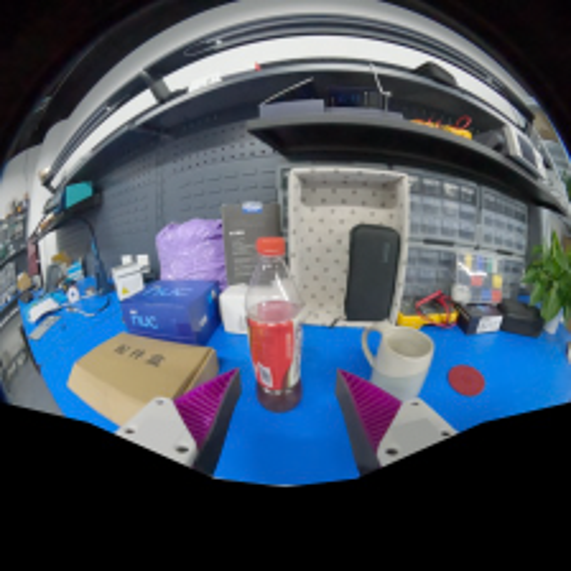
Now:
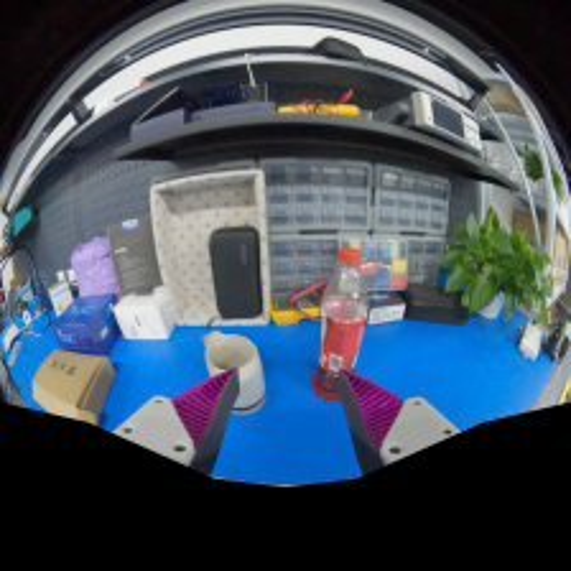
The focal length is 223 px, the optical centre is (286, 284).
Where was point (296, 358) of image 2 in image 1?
hidden
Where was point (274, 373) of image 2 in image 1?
hidden
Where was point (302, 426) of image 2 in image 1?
hidden
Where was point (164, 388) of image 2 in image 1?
hidden
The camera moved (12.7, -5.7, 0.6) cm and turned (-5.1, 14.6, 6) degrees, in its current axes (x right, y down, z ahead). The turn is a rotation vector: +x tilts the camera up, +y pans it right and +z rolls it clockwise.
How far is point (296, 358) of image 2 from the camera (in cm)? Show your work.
Same point in image 1: hidden, so can't triangulate
Depth by eye: about 42.4 cm
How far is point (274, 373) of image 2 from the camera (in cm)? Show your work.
Same point in image 1: hidden, so can't triangulate
Depth by eye: about 38.7 cm
